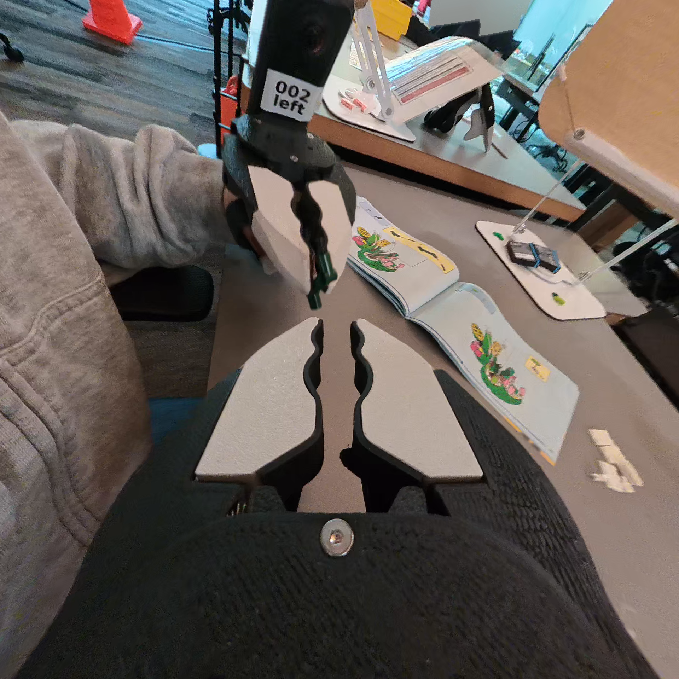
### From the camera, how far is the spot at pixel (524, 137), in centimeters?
306.1 cm

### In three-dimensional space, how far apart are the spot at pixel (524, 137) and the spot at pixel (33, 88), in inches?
157.5 in

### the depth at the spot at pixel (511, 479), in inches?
2.5 in

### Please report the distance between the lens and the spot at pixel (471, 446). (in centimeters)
7.0 cm

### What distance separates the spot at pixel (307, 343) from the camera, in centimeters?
10.7 cm

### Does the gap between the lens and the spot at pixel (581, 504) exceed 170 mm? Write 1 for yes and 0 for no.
1

